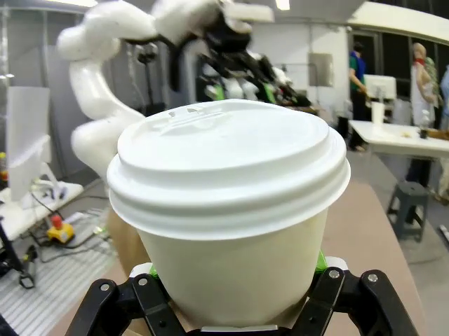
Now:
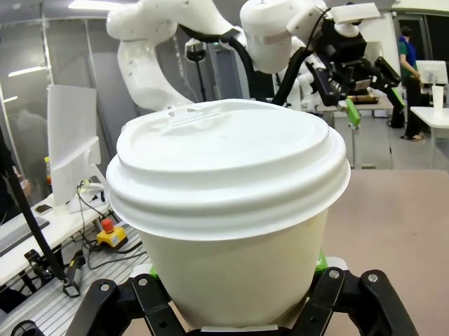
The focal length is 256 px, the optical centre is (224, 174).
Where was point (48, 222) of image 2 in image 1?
[3, 217]
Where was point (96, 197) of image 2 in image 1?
[46, 194]
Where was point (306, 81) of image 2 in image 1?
[250, 91]
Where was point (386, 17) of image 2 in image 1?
[340, 31]
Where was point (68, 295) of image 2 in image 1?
[24, 287]
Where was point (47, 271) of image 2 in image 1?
[5, 264]
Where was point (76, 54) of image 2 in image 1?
[33, 46]
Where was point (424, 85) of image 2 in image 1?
[370, 99]
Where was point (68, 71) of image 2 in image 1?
[23, 64]
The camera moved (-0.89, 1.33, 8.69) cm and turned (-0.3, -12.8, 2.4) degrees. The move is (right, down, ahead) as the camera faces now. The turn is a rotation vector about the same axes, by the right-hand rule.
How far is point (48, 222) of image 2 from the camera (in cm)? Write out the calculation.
Same point in image 1: (3, 217)
Lens distortion: too large to triangulate
Depth: about 79.8 cm
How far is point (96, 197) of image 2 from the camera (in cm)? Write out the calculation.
Same point in image 1: (46, 194)
Lens distortion: too large to triangulate
Depth: about 91.8 cm
